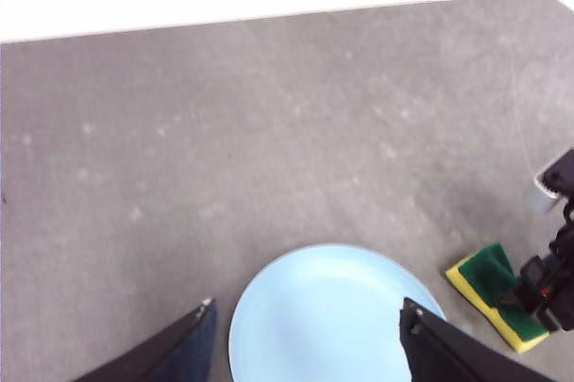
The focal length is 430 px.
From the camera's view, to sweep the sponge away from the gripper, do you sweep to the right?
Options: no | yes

yes

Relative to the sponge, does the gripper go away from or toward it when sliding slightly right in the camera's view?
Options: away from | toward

toward

